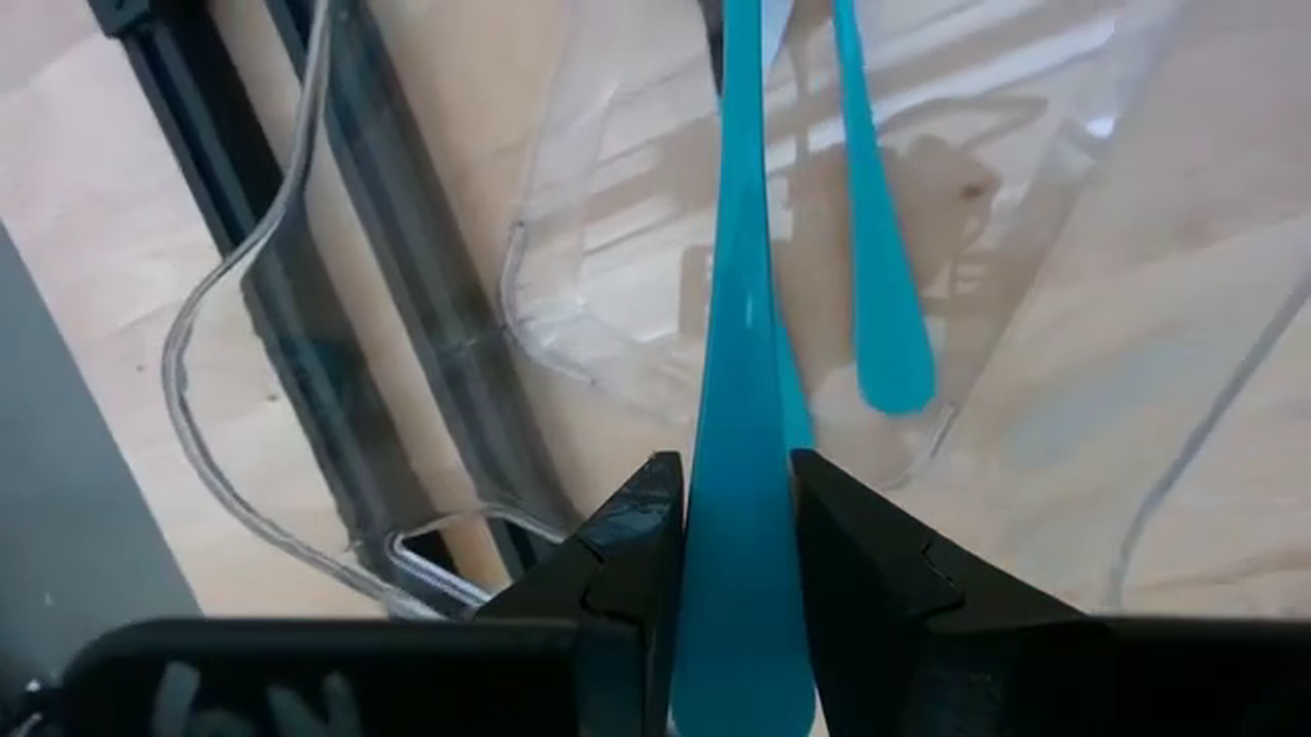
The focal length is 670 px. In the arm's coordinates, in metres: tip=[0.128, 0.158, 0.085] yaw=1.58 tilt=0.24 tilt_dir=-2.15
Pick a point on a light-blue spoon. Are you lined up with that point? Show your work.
Light-blue spoon: at (744, 684)
Going straight down, the gripper lands at: (722, 489)
Offset right in the picture ~ 0.007 m
Offset up in the picture ~ -0.017 m
Picture right, in the arm's axes = (cos(yaw), sin(yaw)) = (cos(1.58), sin(1.58)) = (-0.009, 1.000)
Picture up, in the arm's axes = (-sin(yaw), cos(yaw)) = (-1.000, -0.009)
Move = offset right * picture right + offset up * picture up = 0.007 * (-0.009, 1.000) + (-0.017) * (-1.000, -0.009) = (0.017, 0.007) m
Target = tip + move = (0.128, 0.158) + (0.017, 0.007) = (0.145, 0.165) m
Distance to move = sqrt(0.017**2 + 0.007**2) = 0.018 m
Lined up (within 0.02 m)? 0.018 < 0.02, so yes
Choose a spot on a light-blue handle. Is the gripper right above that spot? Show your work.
Light-blue handle: at (894, 351)
Going straight down, the gripper lands at: (722, 489)
Offset right in the picture ~ 0.039 m
Offset up in the picture ~ 0.008 m
Picture right, in the arm's axes = (cos(yaw), sin(yaw)) = (cos(1.58), sin(1.58)) = (-0.009, 1.000)
Picture up, in the arm's axes = (-sin(yaw), cos(yaw)) = (-1.000, -0.009)
Move = offset right * picture right + offset up * picture up = 0.039 * (-0.009, 1.000) + 0.008 * (-1.000, -0.009) = (-0.008, 0.039) m
Target = tip + move = (0.128, 0.158) + (-0.008, 0.039) = (0.120, 0.197) m
Distance to move = sqrt((-0.008)**2 + 0.039**2) = 0.040 m
Lined up (within 0.02 m)? 0.040 >= 0.02, so no
